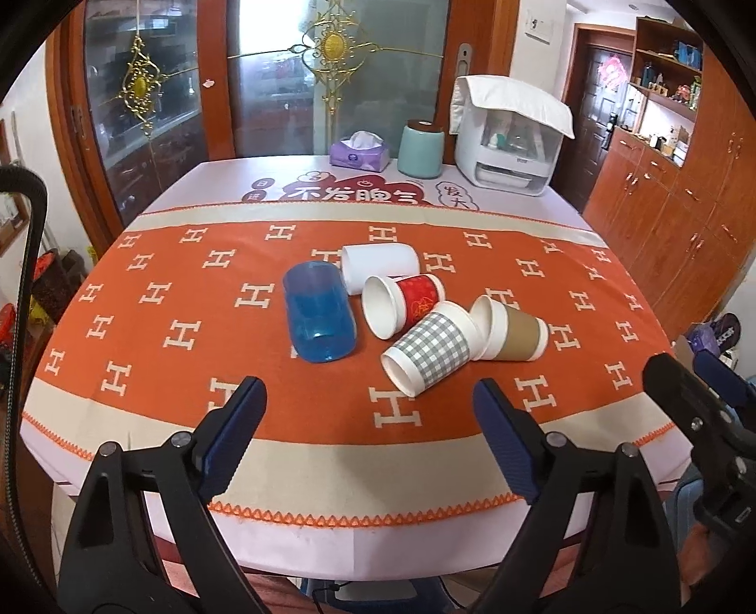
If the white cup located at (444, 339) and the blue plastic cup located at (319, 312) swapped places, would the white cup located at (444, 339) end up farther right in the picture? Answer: no
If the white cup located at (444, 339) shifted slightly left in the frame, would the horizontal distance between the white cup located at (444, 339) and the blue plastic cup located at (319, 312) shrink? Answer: yes
